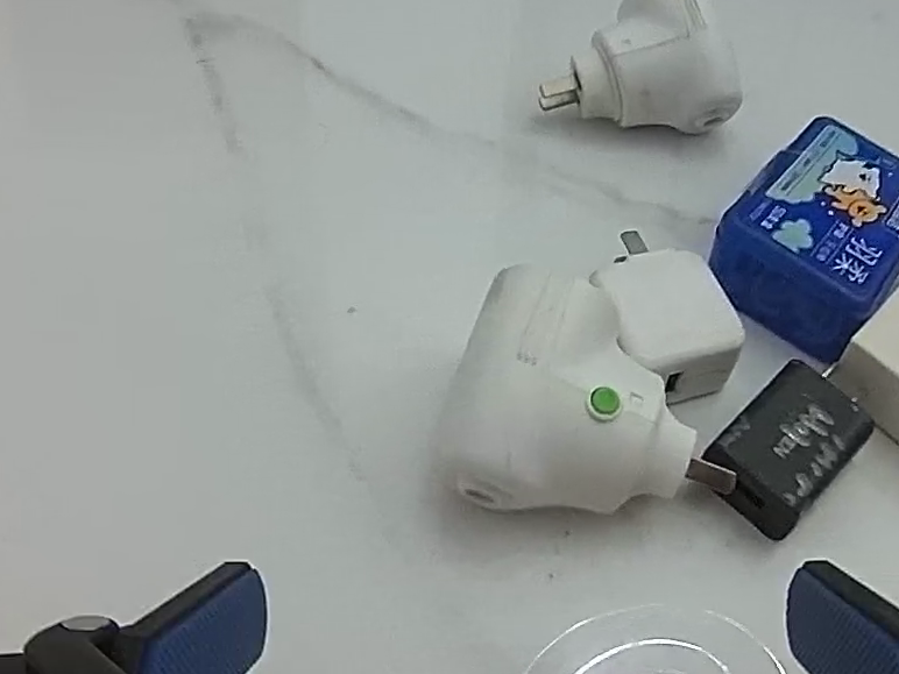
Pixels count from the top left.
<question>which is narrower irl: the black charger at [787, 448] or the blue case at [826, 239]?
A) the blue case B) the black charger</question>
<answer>B</answer>
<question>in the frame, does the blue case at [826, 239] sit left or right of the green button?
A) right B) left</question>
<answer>A</answer>
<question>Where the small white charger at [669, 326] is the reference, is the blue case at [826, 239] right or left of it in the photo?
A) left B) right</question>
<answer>B</answer>
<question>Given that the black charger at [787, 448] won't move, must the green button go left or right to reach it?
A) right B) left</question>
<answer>A</answer>
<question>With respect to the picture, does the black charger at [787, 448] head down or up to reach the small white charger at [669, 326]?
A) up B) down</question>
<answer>A</answer>
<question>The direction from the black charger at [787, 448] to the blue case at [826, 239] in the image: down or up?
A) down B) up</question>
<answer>B</answer>
